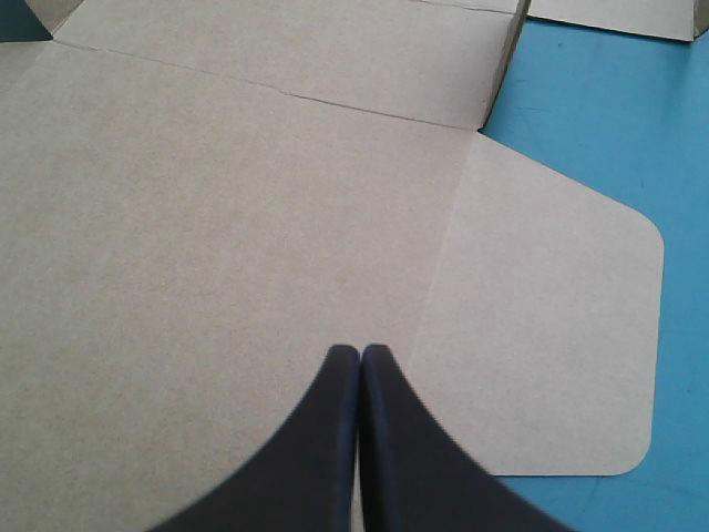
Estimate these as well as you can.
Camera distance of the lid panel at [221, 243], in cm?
27.1cm
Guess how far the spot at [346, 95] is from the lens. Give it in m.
0.315m
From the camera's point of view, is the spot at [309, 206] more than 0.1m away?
yes
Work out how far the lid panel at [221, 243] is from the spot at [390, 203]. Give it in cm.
8.7cm
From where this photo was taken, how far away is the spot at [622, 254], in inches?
10.0in
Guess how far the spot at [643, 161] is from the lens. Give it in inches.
11.0in
